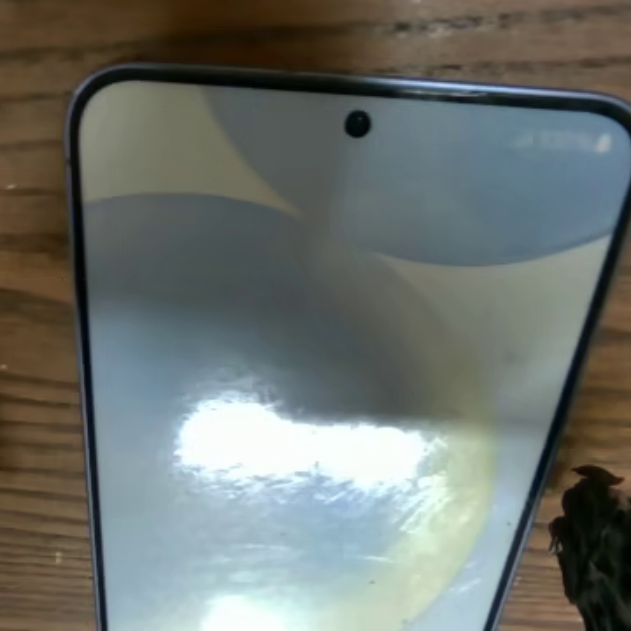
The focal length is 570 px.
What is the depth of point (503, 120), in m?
0.073
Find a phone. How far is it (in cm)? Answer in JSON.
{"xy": [351, 233], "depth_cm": 8.0}
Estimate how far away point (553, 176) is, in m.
0.075
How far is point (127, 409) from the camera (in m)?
0.093
